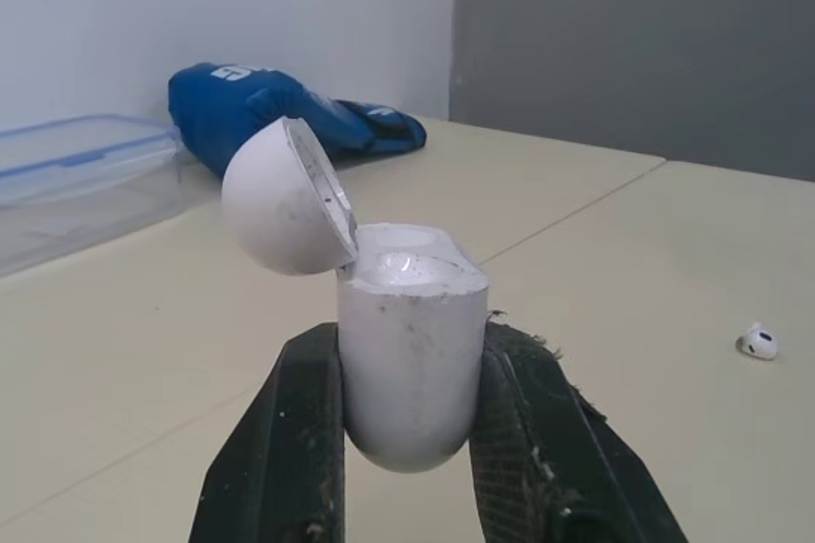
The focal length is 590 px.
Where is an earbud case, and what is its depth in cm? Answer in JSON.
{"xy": [412, 361], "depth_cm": 7.4}
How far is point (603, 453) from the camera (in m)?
0.064
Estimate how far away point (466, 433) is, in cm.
8.3
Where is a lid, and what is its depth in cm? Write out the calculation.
Pixel: (275, 197)
Edges: (251, 137), (319, 273)
Apparent span = √((319 - 251)² + (273 - 137)²) = 152 px
Actual span ≈ 2.0 cm
Depth = focal length · actual span / apparent span = 590 · 2.0 / 152 = 7.8 cm
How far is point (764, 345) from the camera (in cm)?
29.6
